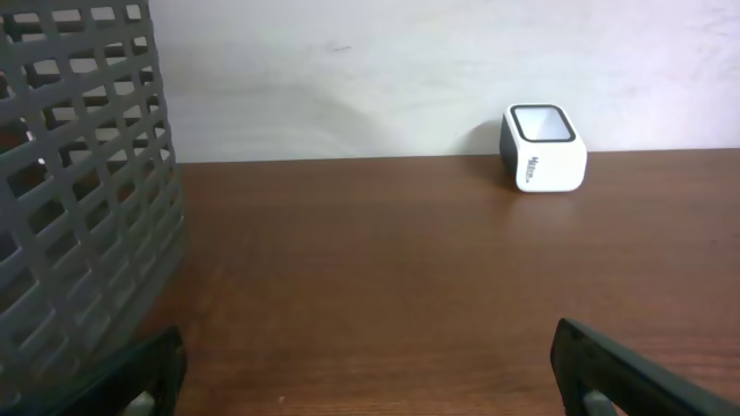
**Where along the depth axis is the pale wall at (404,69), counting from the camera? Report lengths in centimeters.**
About 56.7 centimetres

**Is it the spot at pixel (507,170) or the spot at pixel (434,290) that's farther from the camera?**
The spot at pixel (507,170)

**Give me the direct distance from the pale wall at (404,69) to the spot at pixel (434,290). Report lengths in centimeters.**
About 35.7 centimetres

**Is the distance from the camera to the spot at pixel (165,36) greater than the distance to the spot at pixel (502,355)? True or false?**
True

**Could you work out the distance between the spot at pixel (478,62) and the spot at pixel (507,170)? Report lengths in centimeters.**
About 16.7 centimetres

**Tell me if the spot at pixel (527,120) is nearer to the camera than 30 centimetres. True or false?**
False

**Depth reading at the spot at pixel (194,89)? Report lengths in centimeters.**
About 58.3 centimetres

